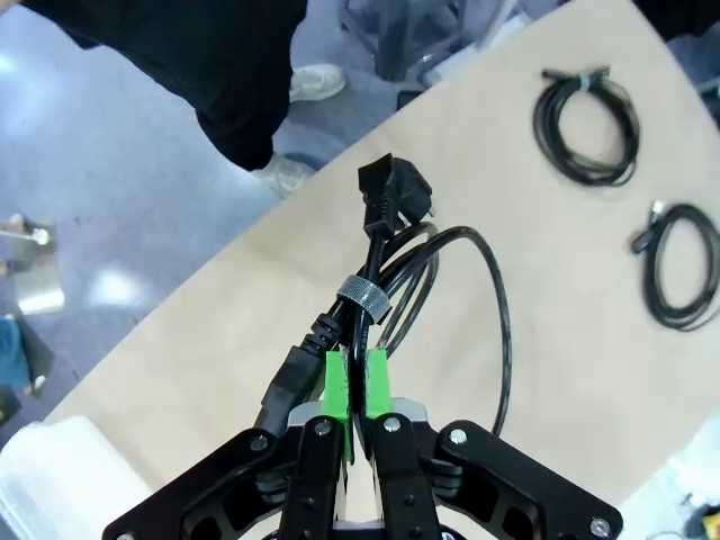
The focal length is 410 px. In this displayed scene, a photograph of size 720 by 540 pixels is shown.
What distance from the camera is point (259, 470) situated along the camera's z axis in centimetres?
9.1

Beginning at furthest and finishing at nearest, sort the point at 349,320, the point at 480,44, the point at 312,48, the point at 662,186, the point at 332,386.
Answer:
the point at 312,48
the point at 480,44
the point at 662,186
the point at 349,320
the point at 332,386

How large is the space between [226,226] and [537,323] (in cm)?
112.2

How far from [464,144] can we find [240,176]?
105.0 cm

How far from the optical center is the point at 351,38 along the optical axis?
1241mm

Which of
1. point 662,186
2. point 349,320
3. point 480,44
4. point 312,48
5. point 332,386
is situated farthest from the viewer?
point 312,48

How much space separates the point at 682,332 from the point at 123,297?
1585 millimetres

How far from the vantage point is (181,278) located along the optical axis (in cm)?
132.3

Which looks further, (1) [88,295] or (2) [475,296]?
(1) [88,295]

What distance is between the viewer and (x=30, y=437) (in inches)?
12.41

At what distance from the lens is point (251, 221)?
1310 millimetres

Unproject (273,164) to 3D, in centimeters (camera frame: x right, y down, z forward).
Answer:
(-26.5, -35.2, 122.6)

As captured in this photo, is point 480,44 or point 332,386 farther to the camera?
point 480,44

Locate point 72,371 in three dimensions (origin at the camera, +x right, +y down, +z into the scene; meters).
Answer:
(-1.169, 0.386, 1.347)

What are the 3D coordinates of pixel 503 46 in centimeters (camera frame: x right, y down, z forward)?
(16.5, -26.3, 39.3)

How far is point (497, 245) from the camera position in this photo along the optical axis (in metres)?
0.410

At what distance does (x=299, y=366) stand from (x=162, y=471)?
1.362 ft

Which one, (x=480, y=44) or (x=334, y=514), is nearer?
(x=334, y=514)

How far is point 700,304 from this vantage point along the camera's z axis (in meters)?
0.401

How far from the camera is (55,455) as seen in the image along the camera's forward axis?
12.57 inches

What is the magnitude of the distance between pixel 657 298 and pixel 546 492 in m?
0.458

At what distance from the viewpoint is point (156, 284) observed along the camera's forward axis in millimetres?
1326

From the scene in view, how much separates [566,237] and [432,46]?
1047 mm
